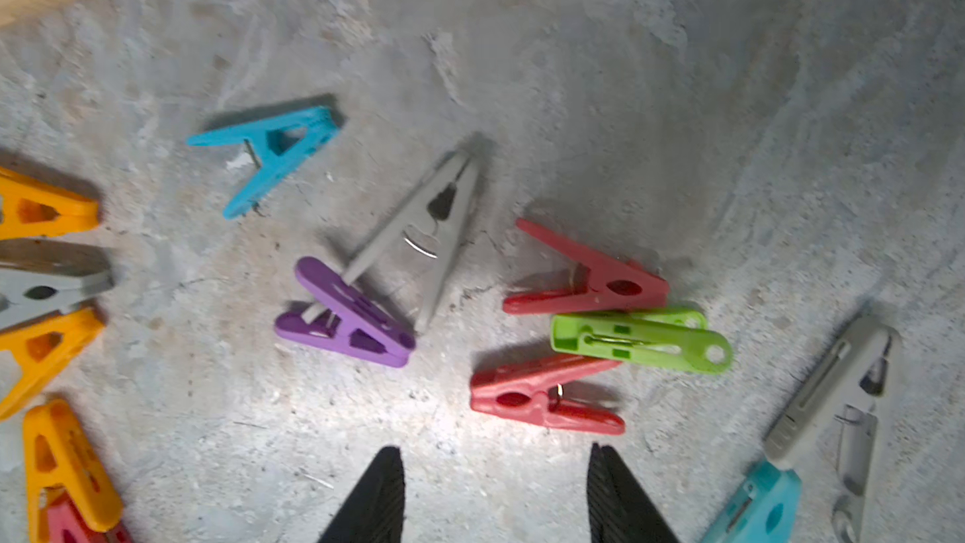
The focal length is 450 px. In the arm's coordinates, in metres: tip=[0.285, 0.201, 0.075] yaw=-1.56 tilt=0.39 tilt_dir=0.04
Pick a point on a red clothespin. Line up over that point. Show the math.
Red clothespin: at (543, 397)
Where the gripper would land: (486, 349)
Gap right in the image ≈ 0.020 m
Gap up in the image ≈ -0.011 m
Image right, in the arm's axes = (cos(yaw), sin(yaw)) = (cos(-1.56), sin(-1.56)) = (0.011, -1.000)
Image up, in the arm's axes = (-sin(yaw), cos(yaw)) = (1.000, 0.011)
Move = gap right × image right + gap up × image up = 0.020 × (0.011, -1.000) + (-0.011) × (1.000, 0.011) = (-0.011, -0.020) m
New position = tip + move = (0.285, 0.201) + (-0.011, -0.020) = (0.274, 0.181) m
Length of the move = √((-0.011)² + (-0.020)²) = 0.023 m
Lined up before the move (within 0.02 m)? 0.023 ≥ 0.02, so no
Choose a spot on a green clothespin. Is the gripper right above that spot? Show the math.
Green clothespin: at (639, 340)
Where the gripper would land: (486, 349)
Gap right in the image ≈ 0.050 m
Gap up in the image ≈ 0.010 m
Image right, in the arm's axes = (cos(yaw), sin(yaw)) = (cos(-1.56), sin(-1.56)) = (0.011, -1.000)
Image up, in the arm's axes = (-sin(yaw), cos(yaw)) = (1.000, 0.011)
Move = gap right × image right + gap up × image up = 0.050 × (0.011, -1.000) + 0.010 × (1.000, 0.011) = (0.011, -0.050) m
New position = tip + move = (0.285, 0.201) + (0.011, -0.050) = (0.296, 0.151) m
Length of the move = √(0.011² + (-0.050)²) = 0.051 m
Lined up (within 0.02 m)? 0.051 ≥ 0.02, so no
